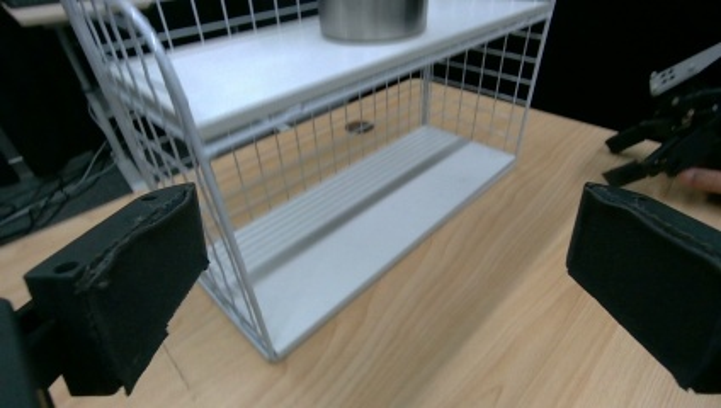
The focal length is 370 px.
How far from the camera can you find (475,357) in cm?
28.7

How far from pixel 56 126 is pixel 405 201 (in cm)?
198.7

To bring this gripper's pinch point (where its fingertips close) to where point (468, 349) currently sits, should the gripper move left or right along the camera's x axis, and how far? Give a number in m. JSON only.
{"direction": "right", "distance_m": 0.076}

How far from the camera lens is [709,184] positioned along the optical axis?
1.344 ft

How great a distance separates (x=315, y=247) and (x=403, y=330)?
0.122 metres

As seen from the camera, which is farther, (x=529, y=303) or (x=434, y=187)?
(x=434, y=187)

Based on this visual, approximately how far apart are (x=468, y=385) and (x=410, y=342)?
0.053m

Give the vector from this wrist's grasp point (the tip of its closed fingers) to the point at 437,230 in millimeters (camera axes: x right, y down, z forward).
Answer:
(74, 26, 293)

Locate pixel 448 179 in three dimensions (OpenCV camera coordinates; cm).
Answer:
(10.9, -3.1, 46.3)

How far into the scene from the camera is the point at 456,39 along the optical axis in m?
0.286

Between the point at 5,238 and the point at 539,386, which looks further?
the point at 5,238

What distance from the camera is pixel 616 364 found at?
27.8 centimetres

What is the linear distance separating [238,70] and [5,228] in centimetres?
188.2

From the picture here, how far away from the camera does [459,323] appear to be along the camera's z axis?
31.2 cm

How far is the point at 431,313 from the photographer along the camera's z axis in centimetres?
32.1

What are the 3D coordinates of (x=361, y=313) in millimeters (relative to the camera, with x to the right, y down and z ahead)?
(0, 96, 324)

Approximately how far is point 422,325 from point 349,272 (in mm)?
81

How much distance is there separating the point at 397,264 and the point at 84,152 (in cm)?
211.3

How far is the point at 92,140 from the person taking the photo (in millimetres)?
1856

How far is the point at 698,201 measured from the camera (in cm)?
43.0

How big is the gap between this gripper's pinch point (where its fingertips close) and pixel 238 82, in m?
0.160

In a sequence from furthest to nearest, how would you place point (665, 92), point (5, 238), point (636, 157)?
point (5, 238), point (636, 157), point (665, 92)

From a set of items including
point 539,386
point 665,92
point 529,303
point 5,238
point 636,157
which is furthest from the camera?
point 5,238

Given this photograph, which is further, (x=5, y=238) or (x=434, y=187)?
(x=5, y=238)

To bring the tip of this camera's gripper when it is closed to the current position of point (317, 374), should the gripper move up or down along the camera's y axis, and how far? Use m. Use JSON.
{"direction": "down", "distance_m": 0.129}

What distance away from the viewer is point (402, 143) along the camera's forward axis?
538 mm

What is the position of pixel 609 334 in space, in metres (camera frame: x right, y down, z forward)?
(0.203, 0.106, 0.298)
